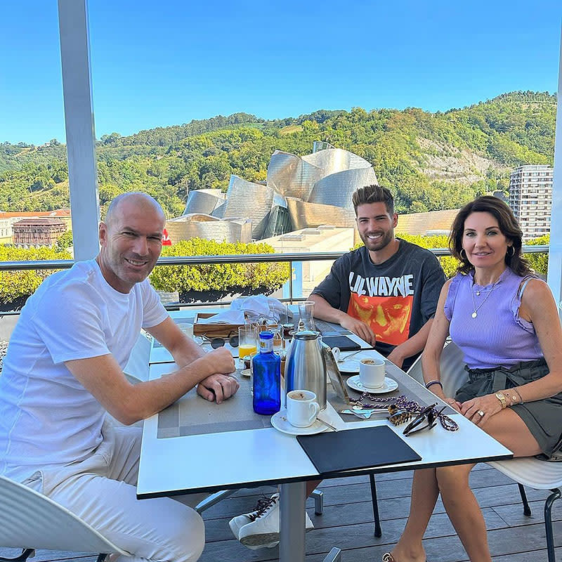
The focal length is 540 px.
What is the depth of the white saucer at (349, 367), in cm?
178.3
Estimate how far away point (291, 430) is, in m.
1.282
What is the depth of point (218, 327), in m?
2.234
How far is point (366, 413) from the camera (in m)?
1.396
